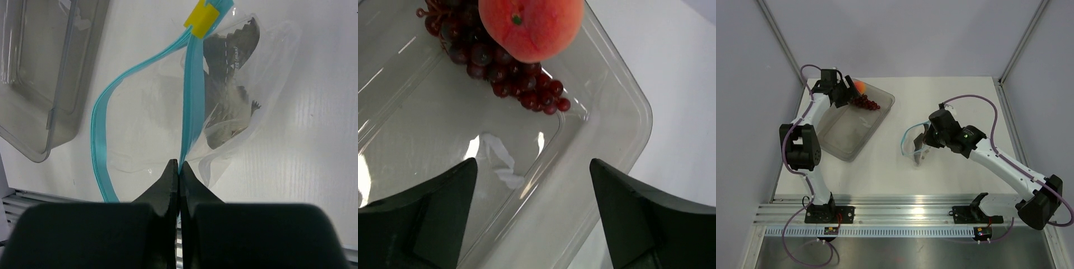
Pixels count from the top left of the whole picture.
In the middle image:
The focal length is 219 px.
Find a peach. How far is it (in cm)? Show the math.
Location: (530, 25)
Edges: (487, 31), (578, 31)
Size in pixels = 578 - 487 = 91 px
Real size ≈ 7.1 cm
Distance from the camera = focal length * real size / size in pixels = 219 * 7.1 / 91 = 17.1 cm
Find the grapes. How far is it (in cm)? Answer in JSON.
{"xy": [520, 84], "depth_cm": 23.8}
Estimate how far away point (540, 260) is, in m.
0.287
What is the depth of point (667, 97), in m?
0.428
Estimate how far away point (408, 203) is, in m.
0.074
